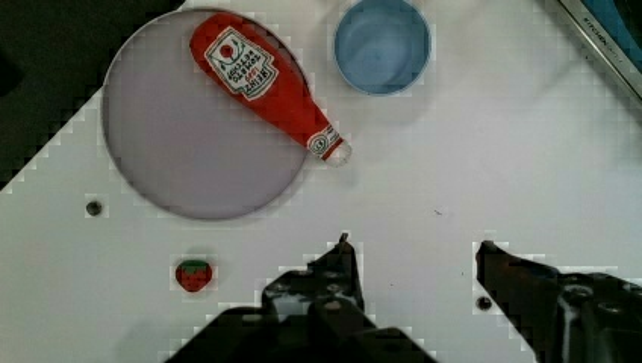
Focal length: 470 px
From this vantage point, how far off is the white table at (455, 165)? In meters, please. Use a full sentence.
In this image, the depth of the white table at (455, 165) is roughly 0.550 m.
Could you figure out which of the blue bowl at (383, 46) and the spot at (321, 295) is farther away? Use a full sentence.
Of the blue bowl at (383, 46) and the spot at (321, 295), the one sitting further away is the blue bowl at (383, 46).
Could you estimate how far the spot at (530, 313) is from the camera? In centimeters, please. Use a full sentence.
In camera coordinates, the spot at (530, 313) has a depth of 14.2 cm.
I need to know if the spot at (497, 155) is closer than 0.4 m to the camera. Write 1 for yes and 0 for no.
0
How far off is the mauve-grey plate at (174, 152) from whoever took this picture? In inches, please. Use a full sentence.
The mauve-grey plate at (174, 152) appears at a camera distance of 21.1 in.
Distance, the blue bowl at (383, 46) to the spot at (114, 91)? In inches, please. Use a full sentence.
Going straight from the blue bowl at (383, 46) to the spot at (114, 91) covers 11.8 in.
